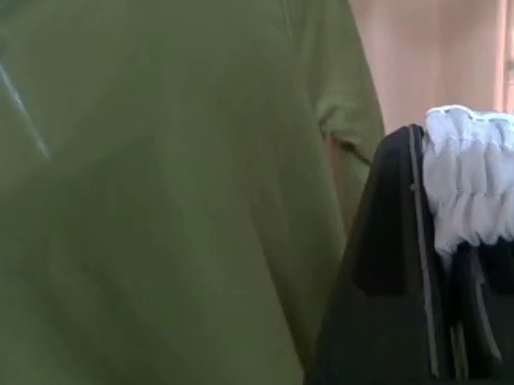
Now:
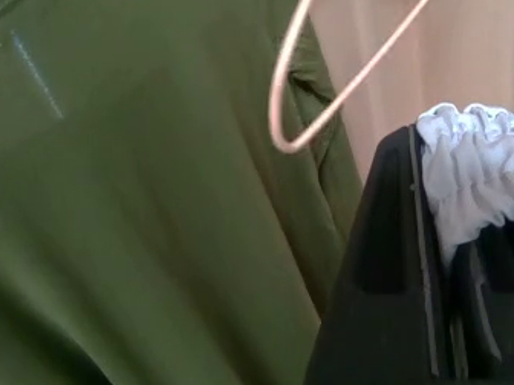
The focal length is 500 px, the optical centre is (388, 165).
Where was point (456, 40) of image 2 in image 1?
[478, 87]
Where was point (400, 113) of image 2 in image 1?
hidden
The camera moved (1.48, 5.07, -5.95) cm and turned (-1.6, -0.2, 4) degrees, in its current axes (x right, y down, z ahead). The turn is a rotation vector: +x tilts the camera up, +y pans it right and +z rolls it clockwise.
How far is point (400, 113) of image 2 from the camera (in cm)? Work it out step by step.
Match in image 1: hidden, so can't triangulate
Depth: about 76.6 cm
